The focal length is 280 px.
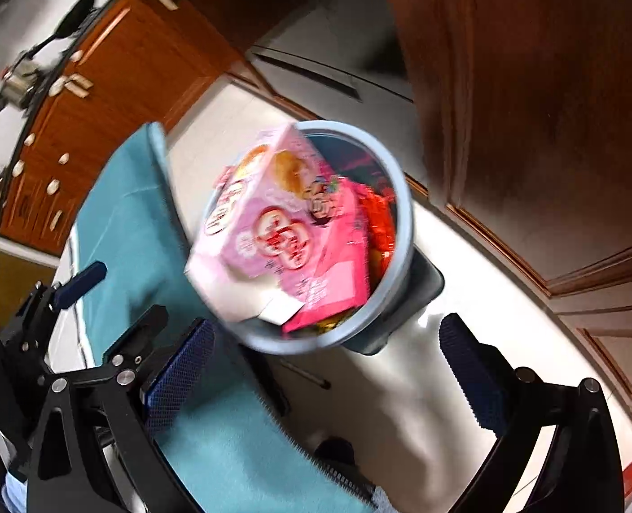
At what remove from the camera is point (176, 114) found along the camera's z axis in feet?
3.360

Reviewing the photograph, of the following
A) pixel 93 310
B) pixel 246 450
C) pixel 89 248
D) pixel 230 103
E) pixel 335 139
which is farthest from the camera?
pixel 230 103

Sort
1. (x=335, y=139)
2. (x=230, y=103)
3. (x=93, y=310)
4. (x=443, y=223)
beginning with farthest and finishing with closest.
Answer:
(x=230, y=103)
(x=443, y=223)
(x=93, y=310)
(x=335, y=139)

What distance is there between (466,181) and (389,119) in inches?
5.73

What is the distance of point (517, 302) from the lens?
18.84 inches

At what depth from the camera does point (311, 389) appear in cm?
63.9

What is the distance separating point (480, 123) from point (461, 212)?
10.13 inches

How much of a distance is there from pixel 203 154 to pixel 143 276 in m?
0.946

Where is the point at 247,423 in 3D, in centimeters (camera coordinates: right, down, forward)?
(-5.7, 13.7, 19.1)

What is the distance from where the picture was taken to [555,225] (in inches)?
8.60

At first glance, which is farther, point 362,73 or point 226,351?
point 362,73

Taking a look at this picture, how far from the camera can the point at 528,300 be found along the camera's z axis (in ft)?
1.532

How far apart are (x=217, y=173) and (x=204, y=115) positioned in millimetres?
405

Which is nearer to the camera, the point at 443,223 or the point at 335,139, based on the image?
the point at 335,139

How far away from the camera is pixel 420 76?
0.210 meters

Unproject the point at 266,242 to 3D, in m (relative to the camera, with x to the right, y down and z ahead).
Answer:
(-0.042, -0.012, 0.232)

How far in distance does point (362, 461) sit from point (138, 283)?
0.638m

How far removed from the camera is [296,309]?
0.895 feet

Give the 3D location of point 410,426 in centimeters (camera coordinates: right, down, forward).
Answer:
(21.0, 39.4, 52.1)

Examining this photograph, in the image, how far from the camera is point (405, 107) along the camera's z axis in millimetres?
300

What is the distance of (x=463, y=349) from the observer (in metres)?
0.084

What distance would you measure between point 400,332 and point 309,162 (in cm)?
45.6

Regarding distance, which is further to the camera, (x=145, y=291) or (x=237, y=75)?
(x=237, y=75)
